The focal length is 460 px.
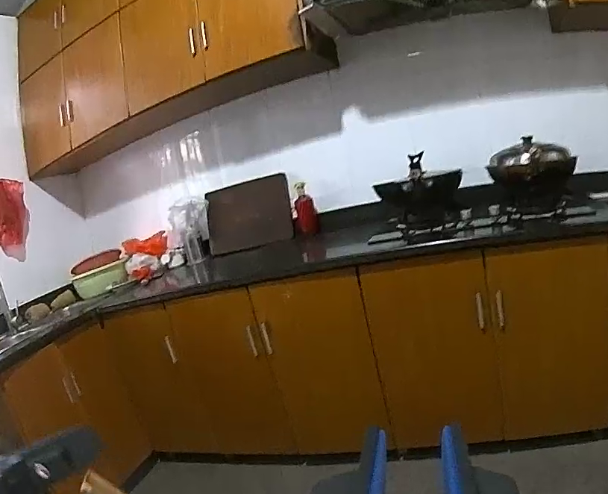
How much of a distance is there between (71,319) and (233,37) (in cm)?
122.3

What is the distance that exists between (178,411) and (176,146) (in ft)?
4.073

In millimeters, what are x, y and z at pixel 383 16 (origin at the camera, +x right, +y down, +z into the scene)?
(252, -902, 1607)

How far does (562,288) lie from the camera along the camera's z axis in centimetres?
116.9

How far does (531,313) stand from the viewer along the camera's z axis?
121.6 centimetres

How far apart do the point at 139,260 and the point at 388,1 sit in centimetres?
158.6

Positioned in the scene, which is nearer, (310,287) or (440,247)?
(440,247)

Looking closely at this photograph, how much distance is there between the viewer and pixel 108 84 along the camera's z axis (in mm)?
1842

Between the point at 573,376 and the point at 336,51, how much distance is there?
1.558 m

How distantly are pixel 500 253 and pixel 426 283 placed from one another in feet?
0.781

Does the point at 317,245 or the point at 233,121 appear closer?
the point at 317,245

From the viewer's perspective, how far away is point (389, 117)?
5.969ft

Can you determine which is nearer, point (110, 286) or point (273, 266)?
point (273, 266)

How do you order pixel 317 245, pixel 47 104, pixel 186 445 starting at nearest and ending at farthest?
pixel 317 245
pixel 186 445
pixel 47 104

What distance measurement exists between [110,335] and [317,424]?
3.144 ft

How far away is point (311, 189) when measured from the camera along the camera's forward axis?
198.9 cm

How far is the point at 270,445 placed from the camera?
5.403 feet

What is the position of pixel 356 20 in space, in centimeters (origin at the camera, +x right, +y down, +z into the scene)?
(15.5, -88.0, 161.6)

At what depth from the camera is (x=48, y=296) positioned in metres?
2.144

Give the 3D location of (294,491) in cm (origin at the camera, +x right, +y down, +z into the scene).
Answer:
(-6.7, 85.0, 146.2)

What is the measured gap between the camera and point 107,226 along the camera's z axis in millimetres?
2457

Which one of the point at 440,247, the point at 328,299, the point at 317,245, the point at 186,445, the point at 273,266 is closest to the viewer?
the point at 440,247

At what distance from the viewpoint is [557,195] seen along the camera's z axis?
136.2cm
